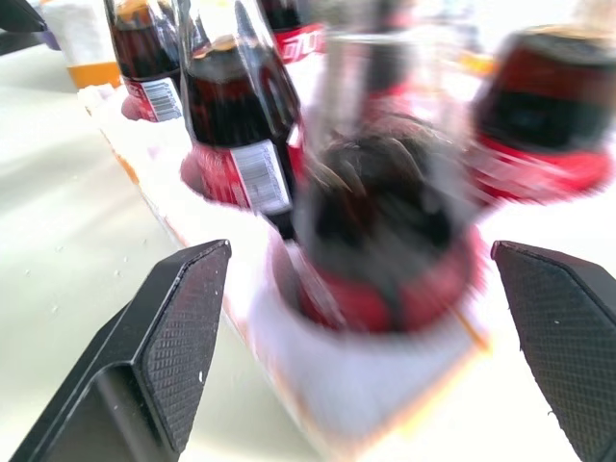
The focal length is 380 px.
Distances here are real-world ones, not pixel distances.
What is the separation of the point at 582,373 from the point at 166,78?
21.5 cm

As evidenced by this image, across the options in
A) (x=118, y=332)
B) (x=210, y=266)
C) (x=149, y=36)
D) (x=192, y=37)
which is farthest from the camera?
(x=149, y=36)

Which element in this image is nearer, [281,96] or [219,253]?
[219,253]

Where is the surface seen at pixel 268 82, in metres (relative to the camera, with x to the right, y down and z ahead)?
(-0.013, -0.056, 0.143)

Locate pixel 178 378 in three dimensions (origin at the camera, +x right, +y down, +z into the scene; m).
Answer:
(-0.023, 0.027, 0.069)

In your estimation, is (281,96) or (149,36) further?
(149,36)

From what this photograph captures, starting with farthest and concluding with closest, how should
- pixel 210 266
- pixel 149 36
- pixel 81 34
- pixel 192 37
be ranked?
pixel 81 34, pixel 149 36, pixel 192 37, pixel 210 266

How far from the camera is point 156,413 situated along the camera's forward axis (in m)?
0.063

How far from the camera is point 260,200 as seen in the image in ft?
0.494

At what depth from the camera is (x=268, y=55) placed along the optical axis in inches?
5.63

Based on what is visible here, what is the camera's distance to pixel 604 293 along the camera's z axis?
68 millimetres

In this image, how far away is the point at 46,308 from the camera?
0.810ft

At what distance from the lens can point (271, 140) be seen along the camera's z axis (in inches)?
5.70

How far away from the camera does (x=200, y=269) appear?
0.274 feet

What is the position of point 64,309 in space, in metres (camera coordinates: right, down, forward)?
(-0.156, 0.052, 0.244)

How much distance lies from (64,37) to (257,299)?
0.468 meters

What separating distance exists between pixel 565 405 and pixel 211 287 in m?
0.077

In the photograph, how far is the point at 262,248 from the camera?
0.137 m

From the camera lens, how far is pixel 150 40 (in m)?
0.197

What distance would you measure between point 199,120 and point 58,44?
416 millimetres

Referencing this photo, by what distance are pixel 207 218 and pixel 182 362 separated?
8.8cm

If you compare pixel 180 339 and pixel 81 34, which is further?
pixel 81 34
